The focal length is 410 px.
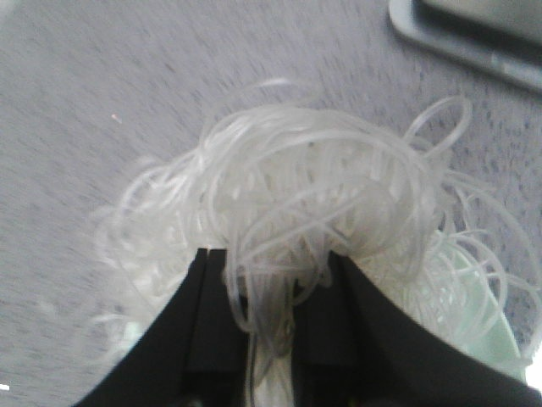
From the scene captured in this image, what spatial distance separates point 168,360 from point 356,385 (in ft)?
0.116

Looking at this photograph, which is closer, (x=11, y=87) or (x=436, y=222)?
(x=436, y=222)

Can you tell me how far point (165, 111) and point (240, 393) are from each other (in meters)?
0.235

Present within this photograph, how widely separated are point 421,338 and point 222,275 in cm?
4.7

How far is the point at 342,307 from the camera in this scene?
0.091 m

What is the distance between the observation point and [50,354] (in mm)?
257

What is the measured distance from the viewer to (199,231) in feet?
0.576

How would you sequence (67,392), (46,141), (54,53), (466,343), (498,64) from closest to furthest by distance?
(466,343), (498,64), (67,392), (46,141), (54,53)

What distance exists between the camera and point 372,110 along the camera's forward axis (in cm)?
23.3

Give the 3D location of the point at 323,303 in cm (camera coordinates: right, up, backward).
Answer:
(1.1, -2.6, -9.2)

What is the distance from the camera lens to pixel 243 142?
0.147 metres

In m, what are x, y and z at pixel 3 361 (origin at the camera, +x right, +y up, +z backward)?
(-0.172, -0.113, -0.267)

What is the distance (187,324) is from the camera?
80 mm

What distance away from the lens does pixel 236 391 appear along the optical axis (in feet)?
0.243

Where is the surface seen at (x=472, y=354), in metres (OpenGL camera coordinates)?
(0.084, -0.071, -0.176)

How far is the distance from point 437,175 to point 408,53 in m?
0.075

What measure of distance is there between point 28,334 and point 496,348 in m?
0.267

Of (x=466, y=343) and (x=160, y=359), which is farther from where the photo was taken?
(x=466, y=343)

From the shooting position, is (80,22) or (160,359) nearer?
(160,359)

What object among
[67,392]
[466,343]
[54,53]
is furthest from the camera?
[54,53]

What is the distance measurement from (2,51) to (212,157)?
0.307 m

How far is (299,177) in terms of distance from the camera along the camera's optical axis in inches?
4.87

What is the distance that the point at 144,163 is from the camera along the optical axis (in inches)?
10.93
